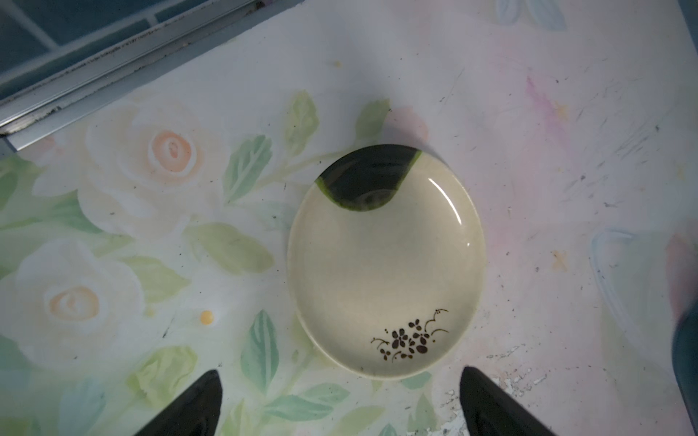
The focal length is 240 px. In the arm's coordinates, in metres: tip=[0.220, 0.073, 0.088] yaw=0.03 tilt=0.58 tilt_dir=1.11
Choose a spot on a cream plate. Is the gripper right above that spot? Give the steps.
Cream plate: at (386, 262)
Going straight down, the gripper lands at: (311, 320)
Error right in the picture: about 0.058 m
Error up in the picture: about 0.033 m
Picture right, in the arm's axes = (cos(yaw), sin(yaw)) = (cos(0.03), sin(0.03)) = (1.000, 0.030)
Picture up, in the arm's axes = (-sin(yaw), cos(yaw)) = (-0.030, 1.000)
Move = error right * picture right + error up * picture up = 0.058 * (1.000, 0.030) + 0.033 * (-0.030, 1.000) = (0.057, 0.035) m
New position = tip + move = (0.220, 0.073) + (0.057, 0.035) = (0.277, 0.108) m
Length of the move = sqrt(0.057^2 + 0.035^2) = 0.067 m
Lined up (within 0.02 m)? 0.067 >= 0.02, so no
